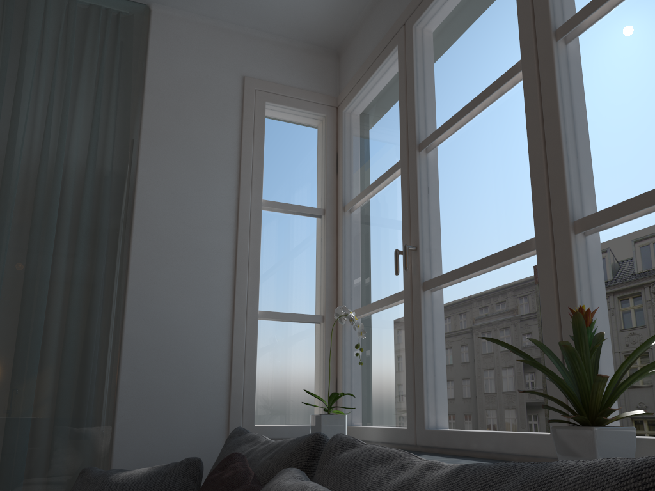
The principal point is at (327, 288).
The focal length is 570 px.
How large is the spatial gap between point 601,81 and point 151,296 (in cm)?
2556

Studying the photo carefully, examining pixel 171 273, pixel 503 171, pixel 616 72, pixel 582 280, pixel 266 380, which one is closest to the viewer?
pixel 171 273

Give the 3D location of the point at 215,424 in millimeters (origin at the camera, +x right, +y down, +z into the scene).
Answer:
(-466, 572, 2363)

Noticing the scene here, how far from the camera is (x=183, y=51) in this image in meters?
2.66

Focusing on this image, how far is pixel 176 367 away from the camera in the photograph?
92.5 inches

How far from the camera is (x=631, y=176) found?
77.1 feet

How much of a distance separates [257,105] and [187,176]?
524 millimetres

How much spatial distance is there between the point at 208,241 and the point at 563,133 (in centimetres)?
158

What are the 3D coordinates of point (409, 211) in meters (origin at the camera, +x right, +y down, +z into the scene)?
(0.31, -0.29, 2.11)

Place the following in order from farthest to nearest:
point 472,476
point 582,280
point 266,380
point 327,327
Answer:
point 266,380 → point 582,280 → point 327,327 → point 472,476

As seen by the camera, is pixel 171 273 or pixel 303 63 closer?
pixel 171 273

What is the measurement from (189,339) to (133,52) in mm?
1330

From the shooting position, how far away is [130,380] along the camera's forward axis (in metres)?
2.27

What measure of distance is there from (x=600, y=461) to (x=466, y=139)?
89.2 ft

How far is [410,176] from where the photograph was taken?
212cm

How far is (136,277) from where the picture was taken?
2363mm

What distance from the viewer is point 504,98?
25080 millimetres

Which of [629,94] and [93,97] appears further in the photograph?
[629,94]

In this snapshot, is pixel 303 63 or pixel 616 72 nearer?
pixel 303 63

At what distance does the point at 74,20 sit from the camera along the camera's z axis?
249 cm

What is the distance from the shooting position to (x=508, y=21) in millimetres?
23896

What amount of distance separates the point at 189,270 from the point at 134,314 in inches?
11.6

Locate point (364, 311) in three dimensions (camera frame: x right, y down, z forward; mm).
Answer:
(160, 98, 2419)
